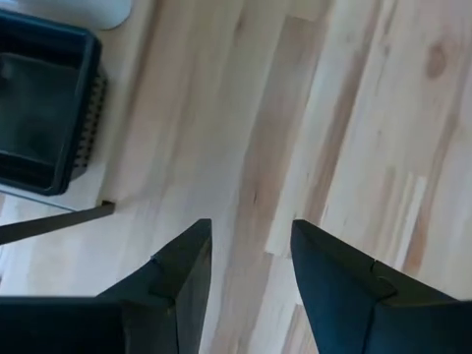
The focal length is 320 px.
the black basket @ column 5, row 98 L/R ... left
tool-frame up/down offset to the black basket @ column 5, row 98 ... 1.1 inches up
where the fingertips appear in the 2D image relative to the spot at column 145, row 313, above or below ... above
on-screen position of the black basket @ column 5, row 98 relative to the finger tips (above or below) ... above
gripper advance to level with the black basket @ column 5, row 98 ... 7.3 inches
